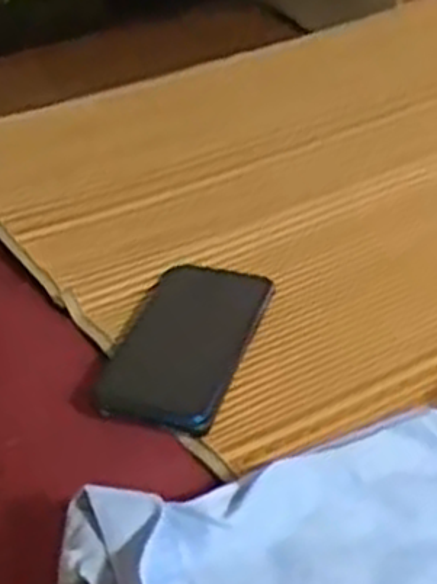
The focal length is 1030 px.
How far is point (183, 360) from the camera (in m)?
0.690
